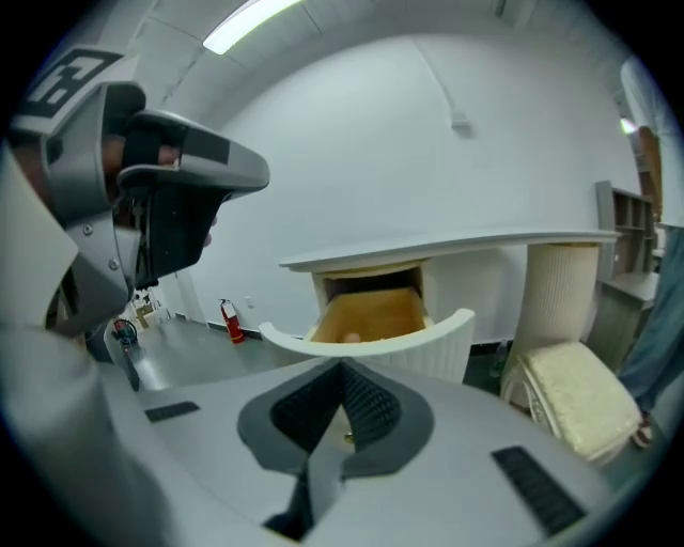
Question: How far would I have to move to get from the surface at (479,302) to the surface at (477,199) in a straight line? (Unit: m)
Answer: 0.558

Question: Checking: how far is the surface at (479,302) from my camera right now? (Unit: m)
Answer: 0.744

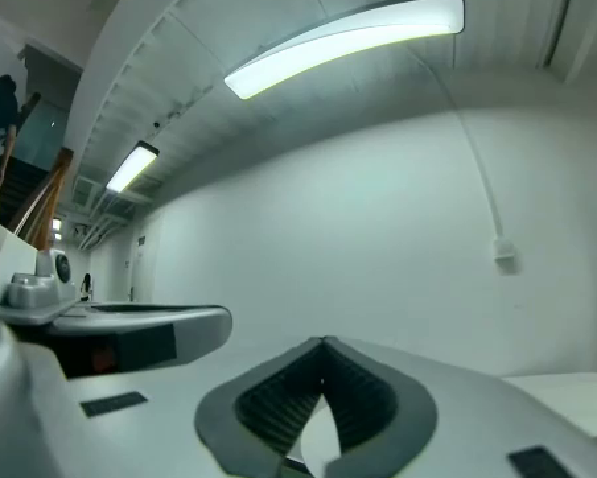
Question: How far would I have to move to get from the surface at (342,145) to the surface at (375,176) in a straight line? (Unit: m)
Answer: 0.336

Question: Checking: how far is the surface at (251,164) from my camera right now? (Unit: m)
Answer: 1.622

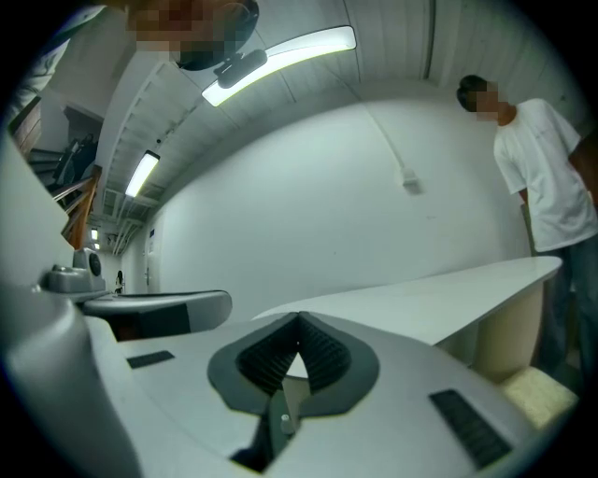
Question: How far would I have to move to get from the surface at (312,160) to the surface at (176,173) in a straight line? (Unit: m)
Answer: 2.482

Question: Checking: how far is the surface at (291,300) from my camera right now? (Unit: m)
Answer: 0.837

